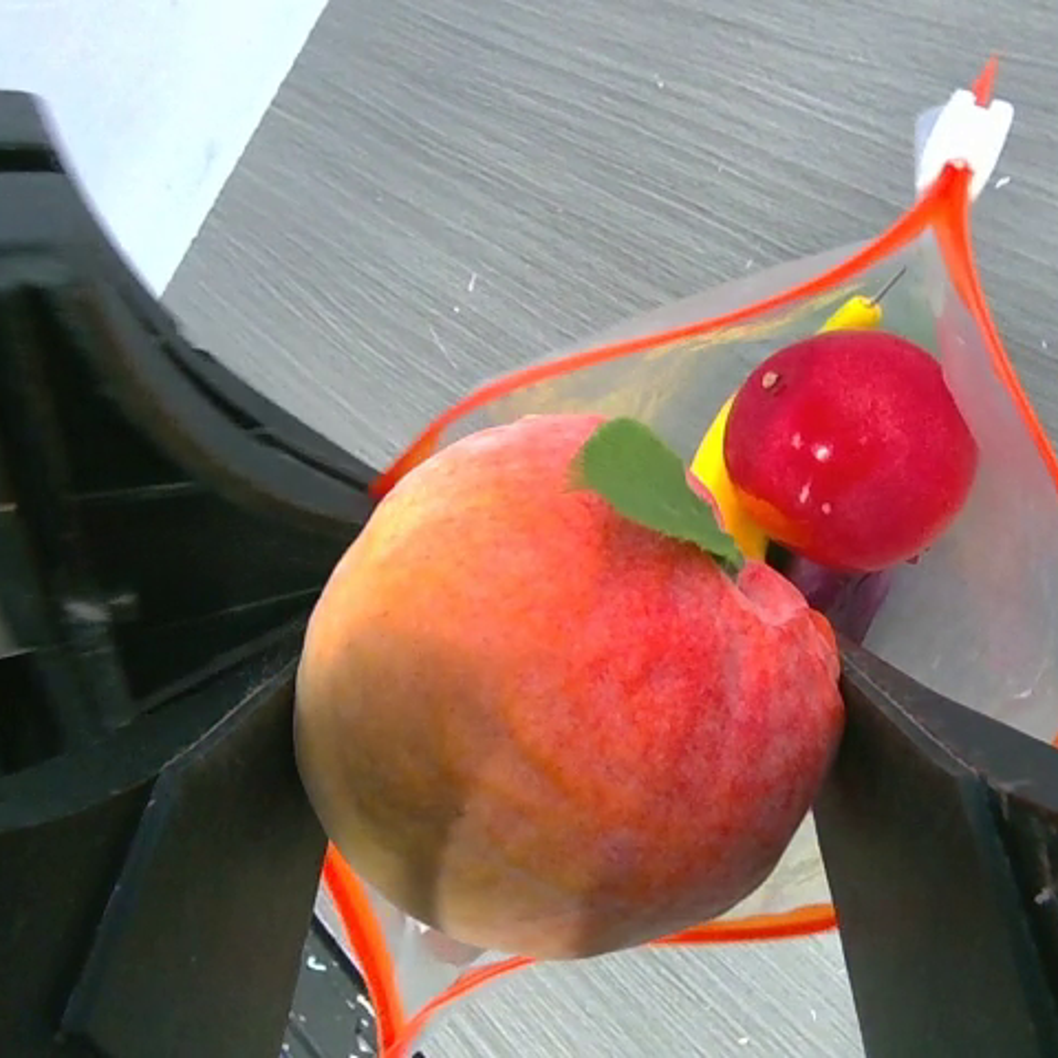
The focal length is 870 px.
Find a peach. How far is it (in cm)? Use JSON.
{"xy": [569, 728], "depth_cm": 9.3}
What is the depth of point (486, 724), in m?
0.094
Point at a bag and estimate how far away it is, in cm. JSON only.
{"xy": [997, 618], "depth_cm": 34.4}
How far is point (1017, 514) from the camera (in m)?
0.346
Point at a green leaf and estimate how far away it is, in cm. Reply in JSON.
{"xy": [624, 463], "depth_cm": 10.8}
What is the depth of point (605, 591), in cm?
9.8
